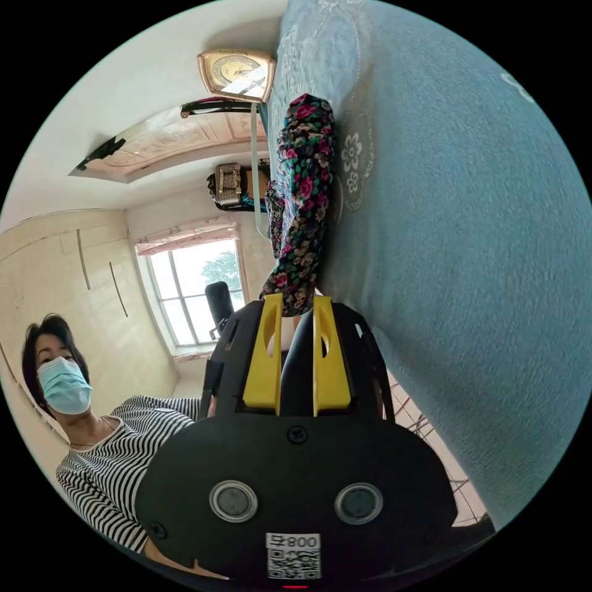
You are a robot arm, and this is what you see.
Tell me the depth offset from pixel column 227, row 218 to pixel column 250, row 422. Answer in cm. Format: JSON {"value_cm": -247.4}
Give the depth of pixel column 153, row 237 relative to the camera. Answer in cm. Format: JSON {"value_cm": 241.5}
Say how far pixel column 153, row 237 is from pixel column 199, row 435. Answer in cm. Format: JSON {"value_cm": 361.7}
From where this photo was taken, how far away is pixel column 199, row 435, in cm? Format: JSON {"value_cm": 4.0}
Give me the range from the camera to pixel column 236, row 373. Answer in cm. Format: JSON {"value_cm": 6.7}
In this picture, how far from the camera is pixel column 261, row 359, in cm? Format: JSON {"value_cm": 7.4}
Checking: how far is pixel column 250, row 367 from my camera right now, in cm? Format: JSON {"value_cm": 7.1}
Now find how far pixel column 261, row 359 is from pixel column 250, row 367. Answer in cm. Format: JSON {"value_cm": 0.6}
